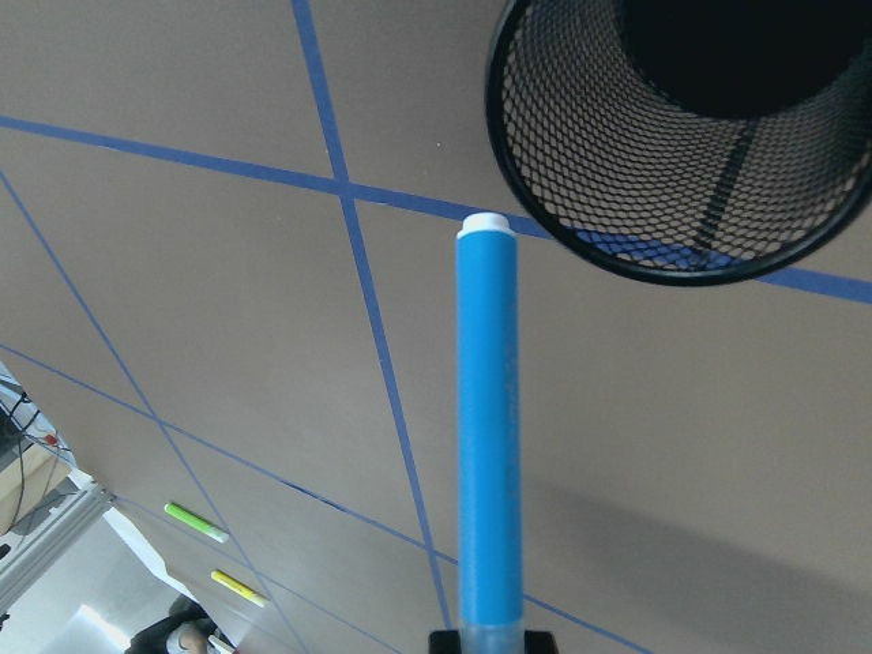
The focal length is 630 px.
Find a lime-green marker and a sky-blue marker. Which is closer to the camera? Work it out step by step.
Lime-green marker: at (173, 510), depth ~ 102.4 cm
Sky-blue marker: at (492, 575), depth ~ 14.1 cm
Comparison: 14.1 < 102.4
Answer: sky-blue marker
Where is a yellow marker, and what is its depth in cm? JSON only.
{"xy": [225, 579], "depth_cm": 119.3}
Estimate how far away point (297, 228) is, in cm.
39.5
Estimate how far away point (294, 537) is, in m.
0.819
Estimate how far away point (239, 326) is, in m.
0.517
